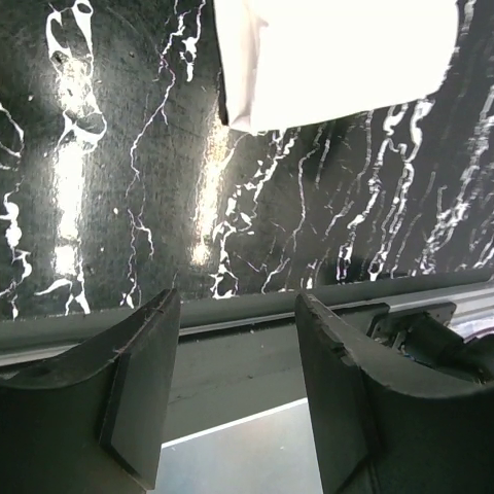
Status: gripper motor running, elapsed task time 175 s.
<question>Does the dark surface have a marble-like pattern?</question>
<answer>Yes, the dark surface has a marble-like pattern.</answer>
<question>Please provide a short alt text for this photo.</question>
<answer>A gripper is positioned at the edge of a glossy black, white-veined surface with a white item lying on it.</answer>
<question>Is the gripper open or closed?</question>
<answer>The gripper is open.</answer>
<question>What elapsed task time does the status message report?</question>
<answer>The status message reports an elapsed task time of 175 s.</answer>
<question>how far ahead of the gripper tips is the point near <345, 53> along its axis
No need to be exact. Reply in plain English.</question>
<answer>Counting only the direction the gripper points, the point near <345, 53> is ahead of the jaw tips by 21cm.</answer>
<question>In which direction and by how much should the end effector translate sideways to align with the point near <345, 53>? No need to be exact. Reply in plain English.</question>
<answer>In the left-right direction, the point near <345, 53> is displaced from the claw by 7cm right.</answer>
